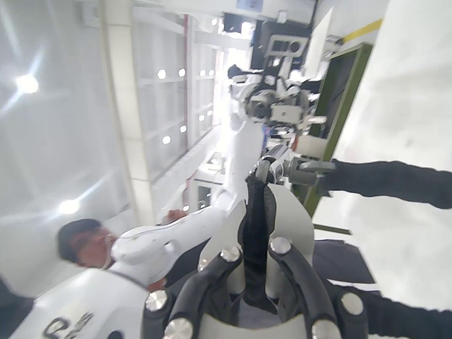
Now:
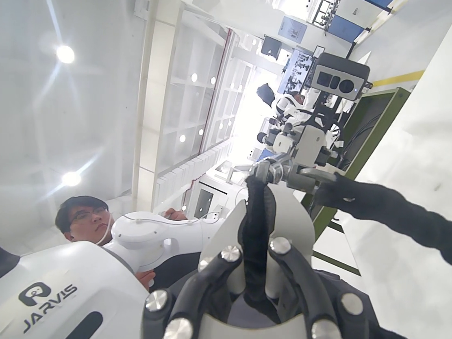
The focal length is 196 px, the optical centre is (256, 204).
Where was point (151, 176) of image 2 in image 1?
[146, 185]
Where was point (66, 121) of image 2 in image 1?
[47, 151]
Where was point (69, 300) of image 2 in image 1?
[88, 326]
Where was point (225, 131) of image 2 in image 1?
[207, 122]
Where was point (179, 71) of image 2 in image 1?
[145, 71]
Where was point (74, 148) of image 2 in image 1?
[63, 176]
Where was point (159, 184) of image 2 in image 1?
[156, 191]
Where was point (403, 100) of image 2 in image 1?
[367, 56]
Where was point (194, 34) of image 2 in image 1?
[151, 29]
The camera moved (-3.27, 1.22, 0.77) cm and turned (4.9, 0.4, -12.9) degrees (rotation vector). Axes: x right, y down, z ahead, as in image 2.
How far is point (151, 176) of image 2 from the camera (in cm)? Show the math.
Match in image 1: (146, 185)
Lens distortion: small
With the camera's turn undone = (146, 185) rotated by (-4.9, -0.4, 12.9) degrees = (150, 178)
Shift in y = 178 − 176 = 2 px, too small to triangulate
Estimated depth ≈ 395.6 cm
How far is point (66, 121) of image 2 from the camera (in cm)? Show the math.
Match in image 1: (47, 151)
Lens distortion: too large to triangulate
Estimated depth ≈ 244.7 cm
